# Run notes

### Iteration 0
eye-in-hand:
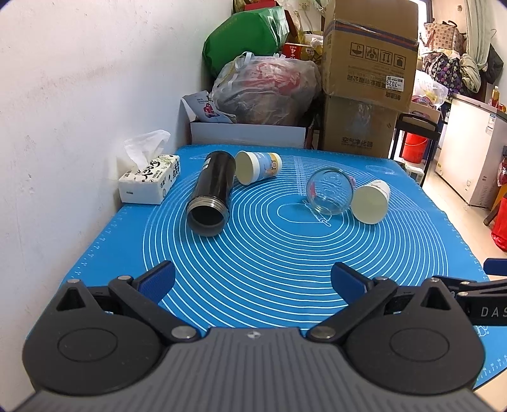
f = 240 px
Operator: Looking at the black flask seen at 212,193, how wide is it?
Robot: 5.6 cm

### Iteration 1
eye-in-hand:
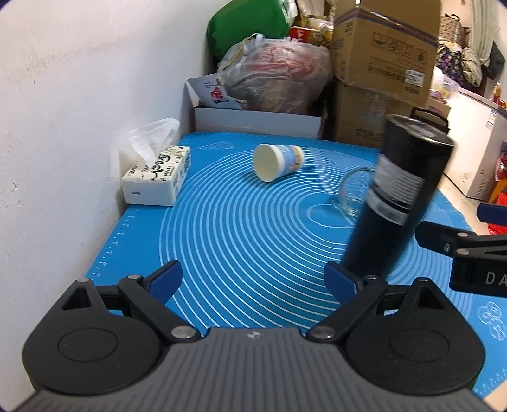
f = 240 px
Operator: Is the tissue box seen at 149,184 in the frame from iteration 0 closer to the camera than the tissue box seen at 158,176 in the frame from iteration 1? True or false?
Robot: false
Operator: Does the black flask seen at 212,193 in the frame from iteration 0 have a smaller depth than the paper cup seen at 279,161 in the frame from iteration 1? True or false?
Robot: true
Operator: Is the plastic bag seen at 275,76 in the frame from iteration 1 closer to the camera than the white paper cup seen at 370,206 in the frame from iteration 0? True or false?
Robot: false
